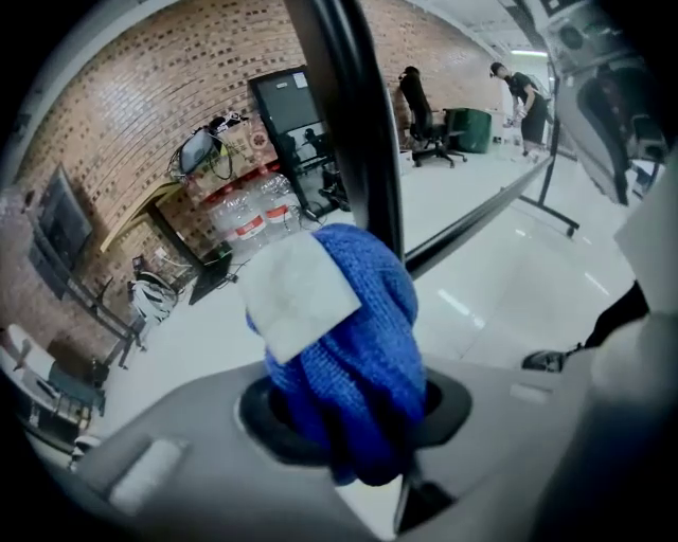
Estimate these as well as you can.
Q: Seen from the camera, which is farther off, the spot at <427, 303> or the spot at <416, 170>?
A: spot at <416, 170>
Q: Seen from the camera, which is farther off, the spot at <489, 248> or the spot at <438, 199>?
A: spot at <438, 199>
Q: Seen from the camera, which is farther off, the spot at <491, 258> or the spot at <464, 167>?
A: spot at <464, 167>
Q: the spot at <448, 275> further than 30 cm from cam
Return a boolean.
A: true
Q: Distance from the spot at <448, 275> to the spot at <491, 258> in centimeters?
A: 23.3
